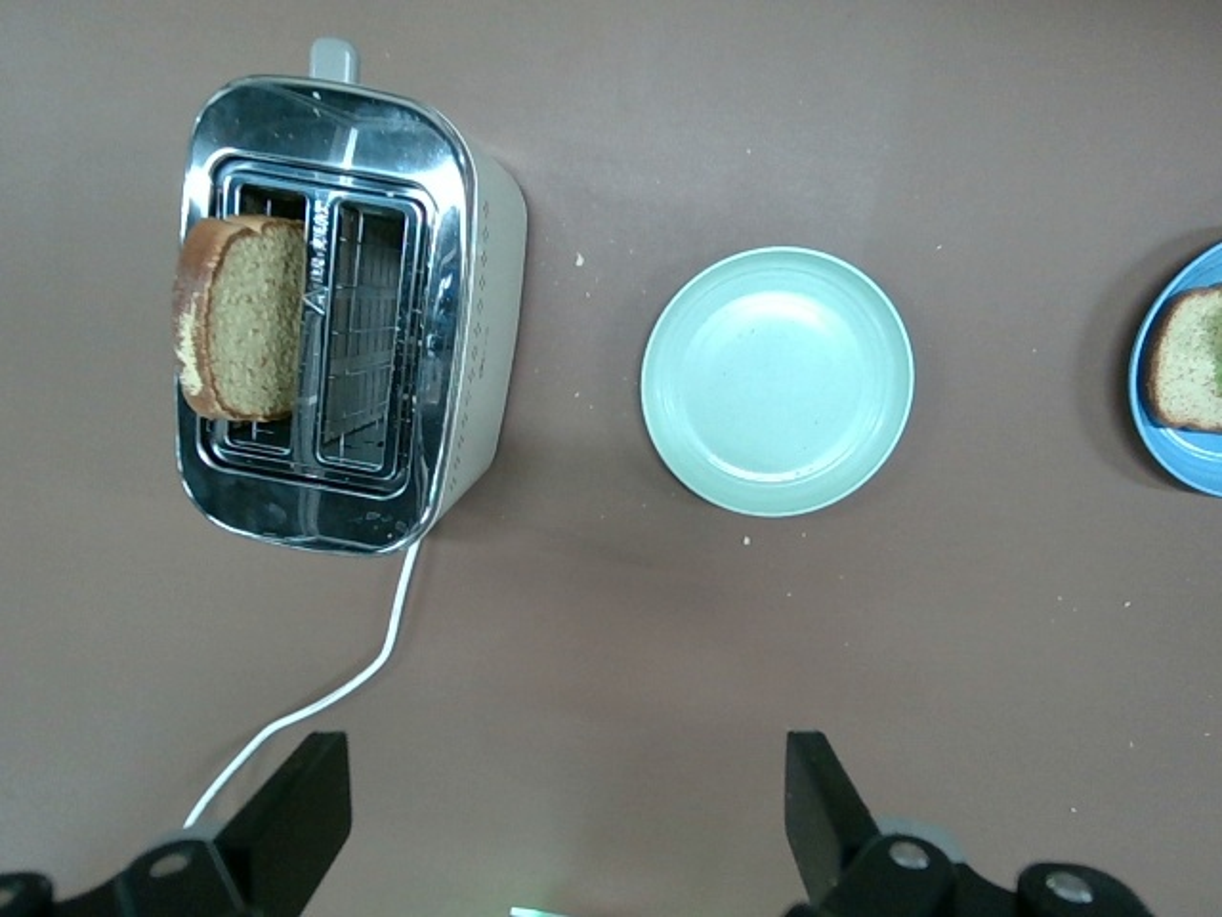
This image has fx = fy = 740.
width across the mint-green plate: 0.20 m.
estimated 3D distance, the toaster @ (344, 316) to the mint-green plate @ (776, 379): 0.31 m.
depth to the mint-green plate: 0.56 m.
